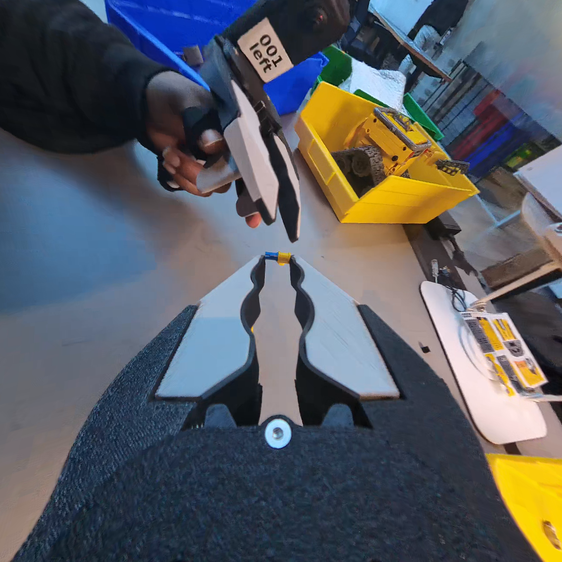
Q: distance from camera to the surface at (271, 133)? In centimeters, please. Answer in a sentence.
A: The surface at (271, 133) sits 19.0 cm from the camera.
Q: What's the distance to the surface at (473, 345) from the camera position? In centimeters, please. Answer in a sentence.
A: The surface at (473, 345) sits 34.8 cm from the camera.
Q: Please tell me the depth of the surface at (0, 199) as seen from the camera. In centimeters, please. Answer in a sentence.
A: In this image, the depth of the surface at (0, 199) is roughly 18.9 cm.
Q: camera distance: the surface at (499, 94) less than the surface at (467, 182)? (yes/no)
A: No
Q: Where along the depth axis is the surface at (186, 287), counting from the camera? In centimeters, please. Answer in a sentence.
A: The camera's distance to the surface at (186, 287) comes out to 21.8 cm.
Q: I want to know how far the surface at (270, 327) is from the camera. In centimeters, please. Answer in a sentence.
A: The distance from the camera to the surface at (270, 327) is 23.5 cm.
